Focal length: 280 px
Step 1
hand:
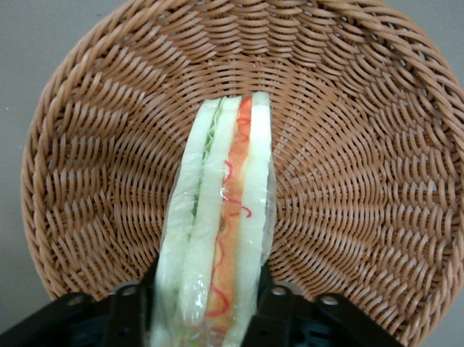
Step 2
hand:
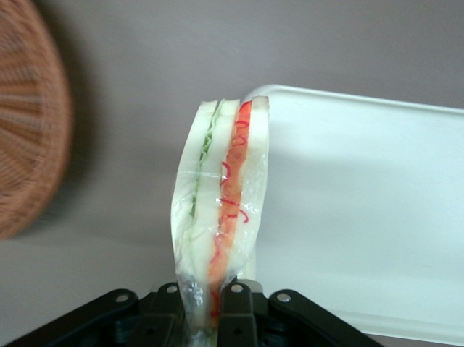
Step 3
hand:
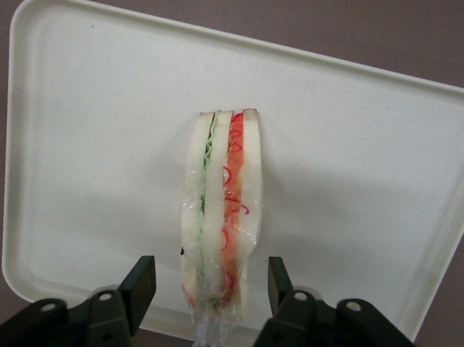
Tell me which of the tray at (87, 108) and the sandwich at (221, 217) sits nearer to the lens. the sandwich
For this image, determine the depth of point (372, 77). about 8.3 inches
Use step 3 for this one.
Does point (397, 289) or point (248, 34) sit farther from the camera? point (397, 289)
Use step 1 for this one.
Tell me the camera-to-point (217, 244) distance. about 5.4 inches
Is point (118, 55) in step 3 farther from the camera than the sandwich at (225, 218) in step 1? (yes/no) yes
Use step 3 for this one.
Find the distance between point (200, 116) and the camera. about 8.7 inches
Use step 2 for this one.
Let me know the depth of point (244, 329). about 3.4 inches
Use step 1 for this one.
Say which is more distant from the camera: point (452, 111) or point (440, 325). point (440, 325)
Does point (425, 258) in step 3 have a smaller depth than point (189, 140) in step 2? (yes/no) no
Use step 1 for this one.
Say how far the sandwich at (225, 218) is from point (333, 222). about 4.5 inches
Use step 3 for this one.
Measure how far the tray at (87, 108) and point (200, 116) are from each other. about 3.8 inches
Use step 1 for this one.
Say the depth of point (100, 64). about 6.6 inches
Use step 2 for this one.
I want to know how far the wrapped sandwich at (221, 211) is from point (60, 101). about 7.2 inches
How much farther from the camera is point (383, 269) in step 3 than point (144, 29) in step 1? 3.2 inches
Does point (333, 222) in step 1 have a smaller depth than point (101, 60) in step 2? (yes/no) yes
